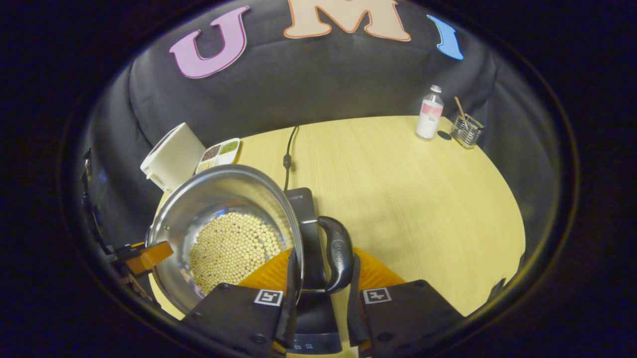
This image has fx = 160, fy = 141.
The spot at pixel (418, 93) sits 16.4 in from the camera.
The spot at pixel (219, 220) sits 9.2 in from the camera.
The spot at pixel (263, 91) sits 15.0 in from the camera.
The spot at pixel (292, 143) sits 18.0 in from the camera.
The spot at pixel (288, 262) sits 4.4 in from the camera.
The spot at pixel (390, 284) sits 2.9 in from the camera.
